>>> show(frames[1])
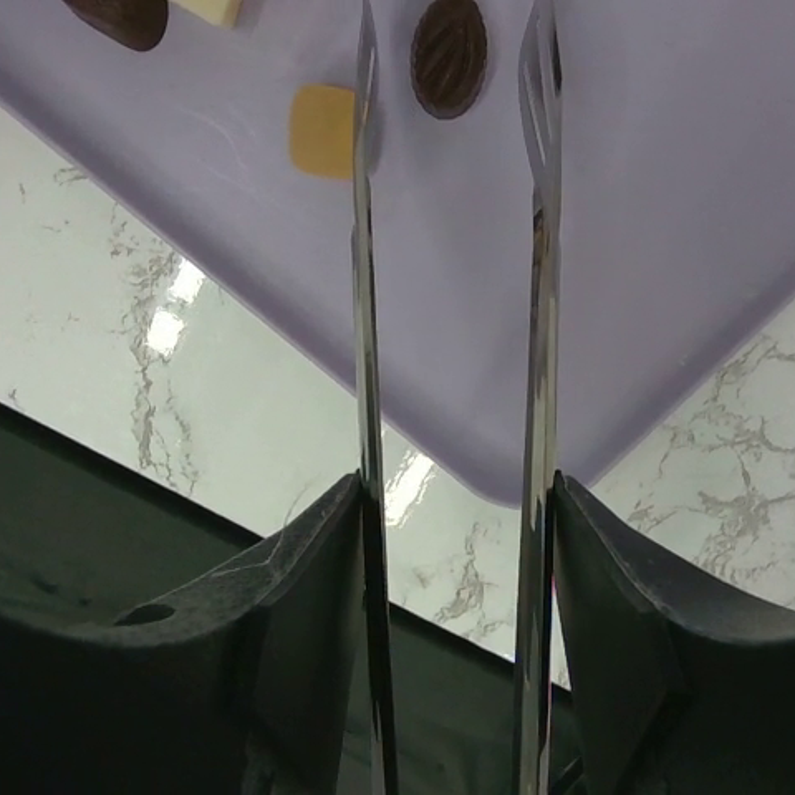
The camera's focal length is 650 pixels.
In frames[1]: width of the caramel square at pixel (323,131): 2 cm
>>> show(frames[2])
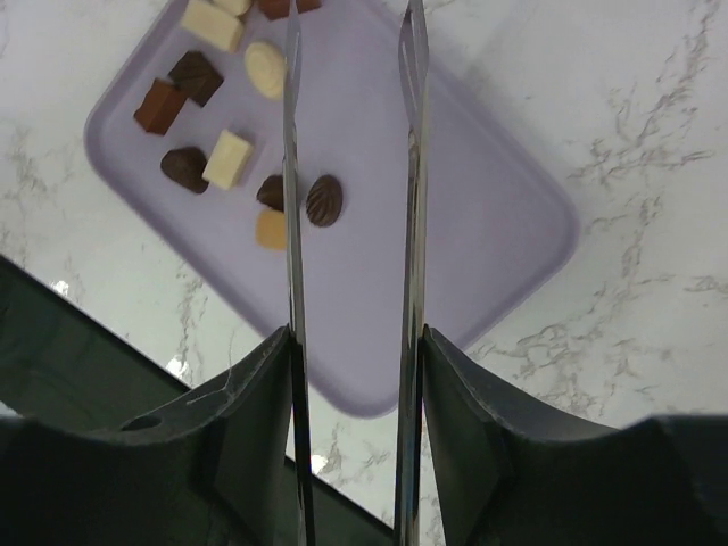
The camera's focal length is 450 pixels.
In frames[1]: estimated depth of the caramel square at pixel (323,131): 21 cm
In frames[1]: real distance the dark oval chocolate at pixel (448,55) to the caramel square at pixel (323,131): 5 cm
